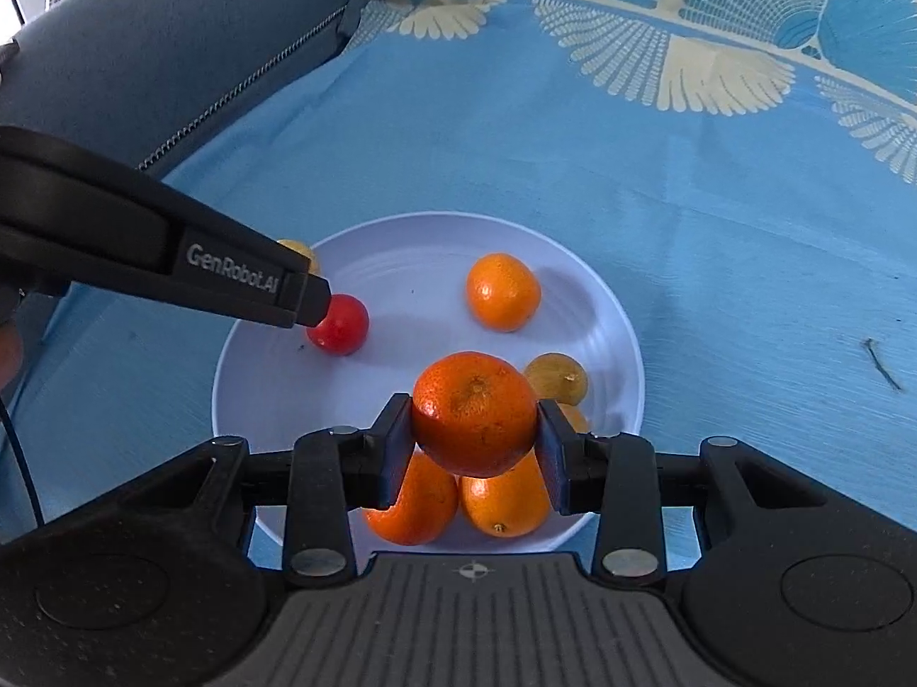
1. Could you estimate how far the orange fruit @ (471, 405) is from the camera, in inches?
4.9 in
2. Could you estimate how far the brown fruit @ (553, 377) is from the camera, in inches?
8.7 in
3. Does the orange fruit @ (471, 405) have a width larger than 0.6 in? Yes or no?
yes
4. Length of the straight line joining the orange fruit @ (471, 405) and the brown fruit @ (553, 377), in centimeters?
10.3 cm
